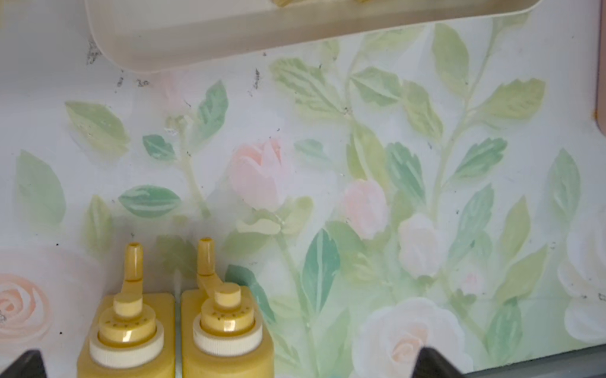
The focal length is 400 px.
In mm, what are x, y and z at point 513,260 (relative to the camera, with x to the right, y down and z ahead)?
(149, 46, 331)

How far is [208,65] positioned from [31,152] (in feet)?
0.388

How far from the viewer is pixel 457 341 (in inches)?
12.90

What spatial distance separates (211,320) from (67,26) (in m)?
0.177

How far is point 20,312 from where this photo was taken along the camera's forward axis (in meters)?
0.228

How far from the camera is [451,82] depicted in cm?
29.2

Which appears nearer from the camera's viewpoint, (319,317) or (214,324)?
(214,324)

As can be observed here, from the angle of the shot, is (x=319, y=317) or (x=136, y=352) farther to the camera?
(x=319, y=317)

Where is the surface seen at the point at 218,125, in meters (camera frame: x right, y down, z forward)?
(-0.055, -0.039, 0.247)

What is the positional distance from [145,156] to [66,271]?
8.4cm

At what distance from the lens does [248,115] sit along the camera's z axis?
9.93 inches

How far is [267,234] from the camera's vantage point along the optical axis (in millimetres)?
269

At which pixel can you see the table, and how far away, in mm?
[416,174], 295 mm

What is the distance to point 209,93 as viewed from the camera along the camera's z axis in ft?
0.795

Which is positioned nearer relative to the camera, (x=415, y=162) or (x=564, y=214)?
(x=415, y=162)

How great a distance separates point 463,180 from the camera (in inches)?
12.08

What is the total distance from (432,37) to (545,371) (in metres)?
0.255

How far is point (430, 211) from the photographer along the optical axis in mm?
303
